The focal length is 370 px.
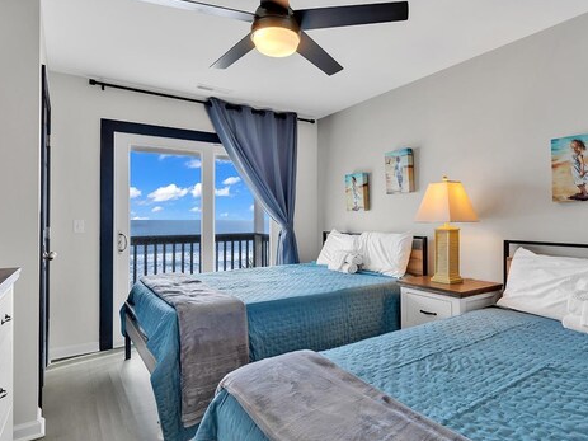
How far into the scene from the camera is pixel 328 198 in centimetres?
476

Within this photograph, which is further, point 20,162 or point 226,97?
point 226,97

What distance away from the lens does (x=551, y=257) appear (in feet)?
7.35

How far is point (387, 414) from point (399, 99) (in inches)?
126

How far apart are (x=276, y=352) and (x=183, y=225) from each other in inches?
92.0

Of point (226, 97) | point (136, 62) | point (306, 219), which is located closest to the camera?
point (136, 62)

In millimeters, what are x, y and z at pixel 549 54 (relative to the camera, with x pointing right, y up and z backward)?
(1752, 1141, -2341)

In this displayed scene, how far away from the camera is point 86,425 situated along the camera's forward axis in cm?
244

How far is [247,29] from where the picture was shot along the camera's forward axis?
102 inches

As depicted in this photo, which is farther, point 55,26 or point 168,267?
point 168,267

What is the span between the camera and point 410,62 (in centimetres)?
300

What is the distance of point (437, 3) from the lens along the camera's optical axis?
2124 millimetres

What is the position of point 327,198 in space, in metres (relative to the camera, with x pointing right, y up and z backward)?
(0.45, 0.28, -4.79)

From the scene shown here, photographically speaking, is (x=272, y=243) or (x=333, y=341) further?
(x=272, y=243)

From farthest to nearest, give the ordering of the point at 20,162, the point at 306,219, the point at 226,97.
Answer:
the point at 306,219, the point at 226,97, the point at 20,162

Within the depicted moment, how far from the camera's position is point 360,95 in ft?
12.9

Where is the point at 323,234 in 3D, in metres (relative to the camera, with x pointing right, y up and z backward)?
(0.40, -0.18, -4.84)

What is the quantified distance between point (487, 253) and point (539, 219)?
482 millimetres

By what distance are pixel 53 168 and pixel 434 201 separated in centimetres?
334

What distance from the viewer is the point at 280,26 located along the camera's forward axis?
177 centimetres

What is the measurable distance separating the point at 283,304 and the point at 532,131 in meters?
2.12

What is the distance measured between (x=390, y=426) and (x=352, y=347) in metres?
0.69

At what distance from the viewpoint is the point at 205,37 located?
2.71m
